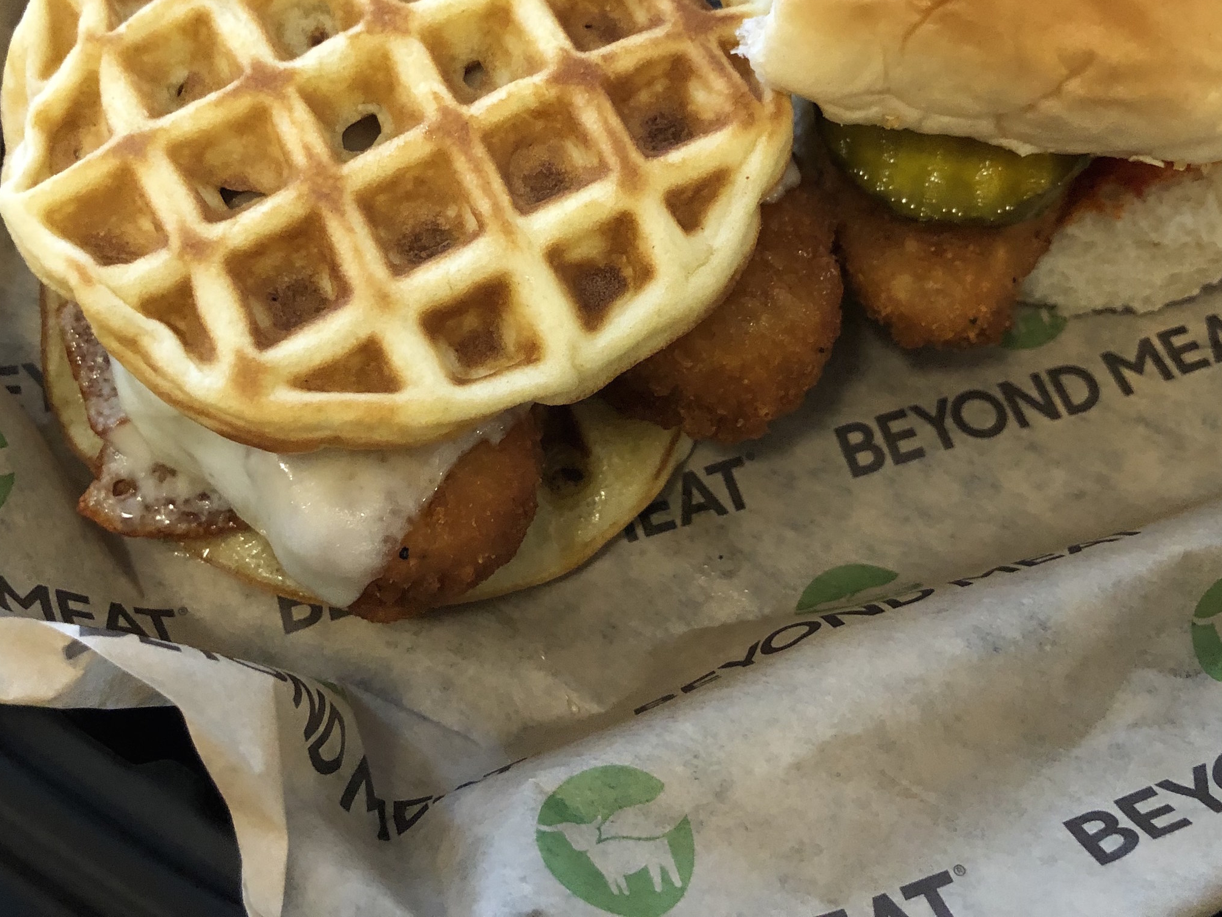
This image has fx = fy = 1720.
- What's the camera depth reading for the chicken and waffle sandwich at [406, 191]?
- 21.2 centimetres.
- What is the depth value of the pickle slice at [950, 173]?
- Looks like 22.3 centimetres.
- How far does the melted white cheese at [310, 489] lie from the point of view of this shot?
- Around 20.7 centimetres.
